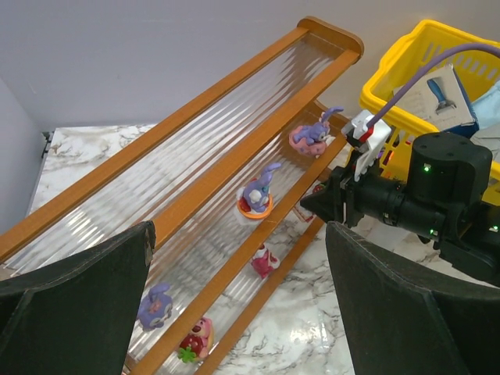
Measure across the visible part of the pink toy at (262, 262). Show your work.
True span ≈ 4.0 cm
Opposite edges: (255, 270), (272, 254)
Apparent span = √((272 - 255)² + (270 - 254)²) = 23 px
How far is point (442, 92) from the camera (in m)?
0.561
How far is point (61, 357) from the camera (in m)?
0.079
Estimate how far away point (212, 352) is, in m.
0.448
